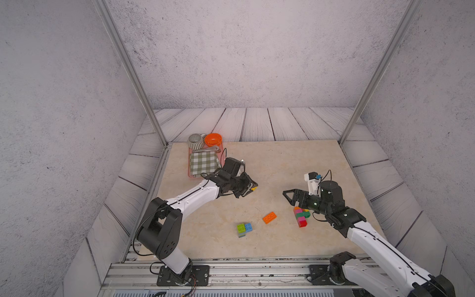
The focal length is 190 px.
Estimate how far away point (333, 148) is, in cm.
121.9
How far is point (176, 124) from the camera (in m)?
1.170
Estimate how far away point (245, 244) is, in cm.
83.1
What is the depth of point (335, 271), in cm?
65.4
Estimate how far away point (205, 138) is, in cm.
118.7
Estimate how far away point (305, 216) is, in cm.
88.3
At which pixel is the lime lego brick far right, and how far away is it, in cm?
(241, 227), 80.3 cm
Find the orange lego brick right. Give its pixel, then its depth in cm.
(269, 218), 90.2 cm
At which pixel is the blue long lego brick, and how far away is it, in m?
(248, 226), 0.825 m
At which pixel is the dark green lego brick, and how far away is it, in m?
(304, 213), 0.891 m
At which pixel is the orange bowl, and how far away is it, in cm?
(212, 140), 120.6 cm
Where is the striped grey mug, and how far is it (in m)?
(195, 140), 1.227 m
